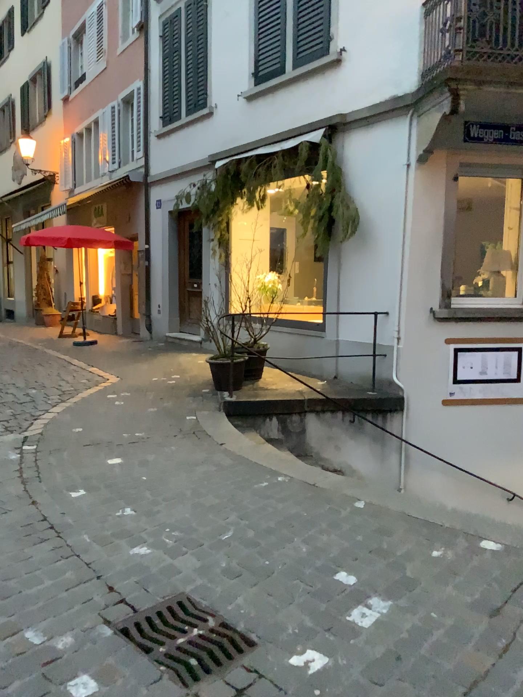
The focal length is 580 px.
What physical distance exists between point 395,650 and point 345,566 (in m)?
0.59

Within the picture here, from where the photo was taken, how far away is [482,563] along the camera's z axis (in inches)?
107

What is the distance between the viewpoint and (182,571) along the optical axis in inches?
107

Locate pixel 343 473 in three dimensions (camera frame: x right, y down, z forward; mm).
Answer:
(566, 909, 3941)

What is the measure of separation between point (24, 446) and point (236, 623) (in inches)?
107

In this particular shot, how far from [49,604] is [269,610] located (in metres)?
0.93

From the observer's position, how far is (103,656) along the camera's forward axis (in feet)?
6.98

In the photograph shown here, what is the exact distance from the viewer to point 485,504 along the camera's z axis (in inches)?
131

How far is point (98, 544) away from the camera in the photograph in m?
2.94

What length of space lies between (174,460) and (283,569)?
1653 mm

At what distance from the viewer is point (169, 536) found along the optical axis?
9.96 feet

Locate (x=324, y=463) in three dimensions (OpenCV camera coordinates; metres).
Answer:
(0.46, 0.89, 4.18)

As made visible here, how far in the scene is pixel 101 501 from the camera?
347cm

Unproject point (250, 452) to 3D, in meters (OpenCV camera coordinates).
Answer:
(-0.07, 0.85, 4.42)

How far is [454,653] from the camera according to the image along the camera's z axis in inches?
84.1

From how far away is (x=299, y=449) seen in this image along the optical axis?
4473 mm
